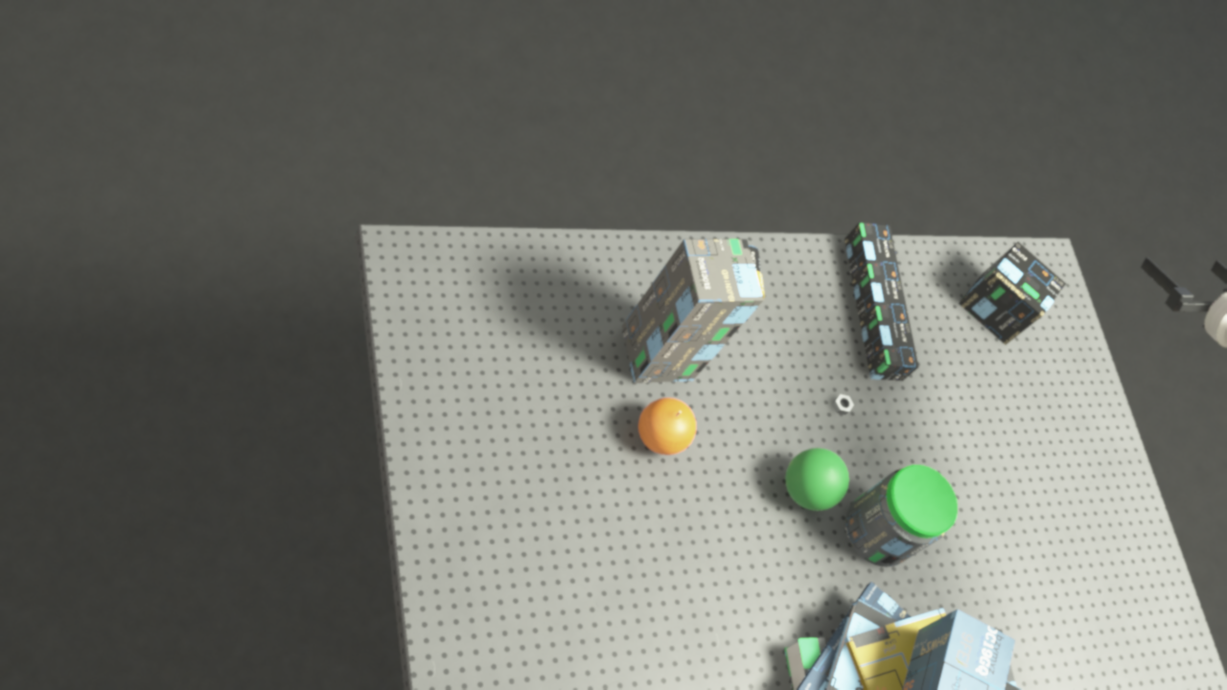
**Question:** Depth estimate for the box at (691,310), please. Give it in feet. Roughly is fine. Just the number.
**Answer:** 4

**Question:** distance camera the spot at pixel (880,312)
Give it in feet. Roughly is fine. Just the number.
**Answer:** 5

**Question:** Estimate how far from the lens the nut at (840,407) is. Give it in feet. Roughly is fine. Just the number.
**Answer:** 5

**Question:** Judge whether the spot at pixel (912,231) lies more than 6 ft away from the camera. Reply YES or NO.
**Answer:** YES

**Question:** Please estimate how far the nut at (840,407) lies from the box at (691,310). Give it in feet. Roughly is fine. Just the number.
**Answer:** 1

